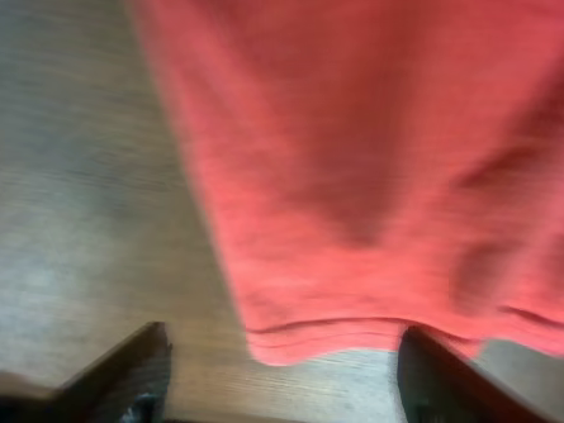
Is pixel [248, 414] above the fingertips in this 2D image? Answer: No
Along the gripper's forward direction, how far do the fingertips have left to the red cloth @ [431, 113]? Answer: 0.7 cm
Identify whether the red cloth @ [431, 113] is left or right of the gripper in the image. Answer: Right
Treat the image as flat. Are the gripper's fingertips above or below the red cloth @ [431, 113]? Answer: Below
